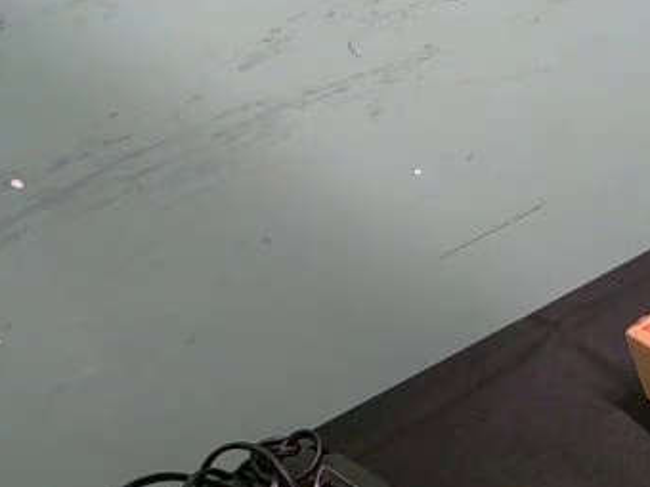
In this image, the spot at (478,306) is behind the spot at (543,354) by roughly 35.0 centimetres.
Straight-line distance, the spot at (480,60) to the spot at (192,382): 41.0 centimetres.
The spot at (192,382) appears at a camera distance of 73.0 centimetres.
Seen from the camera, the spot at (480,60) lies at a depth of 70.7 centimetres.
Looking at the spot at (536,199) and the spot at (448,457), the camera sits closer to the spot at (448,457).
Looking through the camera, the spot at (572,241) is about 77.4 centimetres away.
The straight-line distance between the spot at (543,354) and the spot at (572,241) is 38.3 centimetres.
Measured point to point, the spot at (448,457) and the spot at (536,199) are 43.6 centimetres apart.
